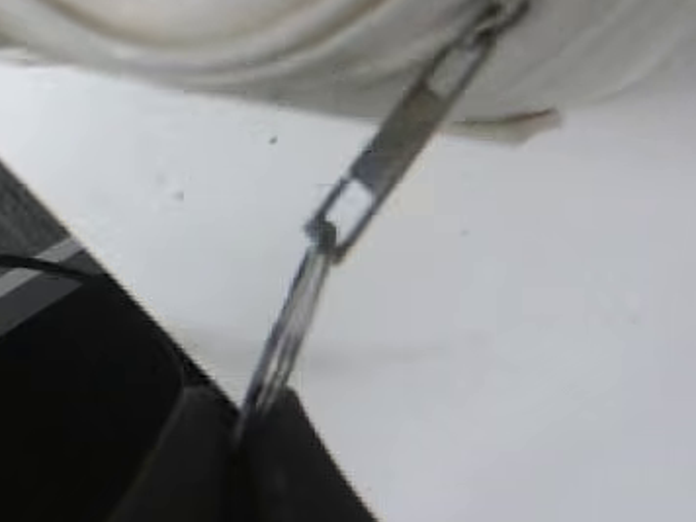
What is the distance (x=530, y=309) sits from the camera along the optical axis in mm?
243

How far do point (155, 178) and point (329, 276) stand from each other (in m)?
0.060

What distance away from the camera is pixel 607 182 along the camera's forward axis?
0.233 meters

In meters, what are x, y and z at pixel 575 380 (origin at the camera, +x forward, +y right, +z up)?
(0.242, 0.055, -0.029)

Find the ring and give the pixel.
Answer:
[286,339]

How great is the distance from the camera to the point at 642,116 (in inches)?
9.00

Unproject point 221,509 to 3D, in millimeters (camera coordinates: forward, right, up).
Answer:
(95, -13, -25)

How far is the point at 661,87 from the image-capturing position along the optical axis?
226mm

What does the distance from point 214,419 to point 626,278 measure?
0.151m

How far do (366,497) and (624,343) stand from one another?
3.20 inches

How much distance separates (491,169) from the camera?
0.241 m

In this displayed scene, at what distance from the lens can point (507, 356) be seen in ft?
0.810

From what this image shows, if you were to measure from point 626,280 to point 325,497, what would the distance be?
0.159 metres

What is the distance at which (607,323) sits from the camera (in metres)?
0.238

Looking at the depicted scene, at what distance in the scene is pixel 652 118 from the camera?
228mm
